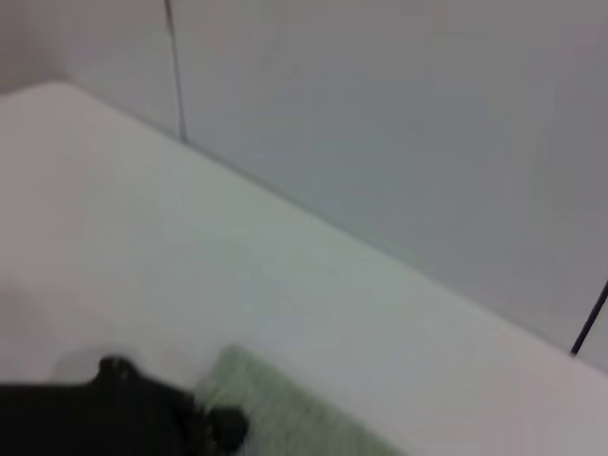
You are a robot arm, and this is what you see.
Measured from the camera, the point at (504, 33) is 31 cm away.
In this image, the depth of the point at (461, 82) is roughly 34 cm.
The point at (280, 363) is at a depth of 35 cm.
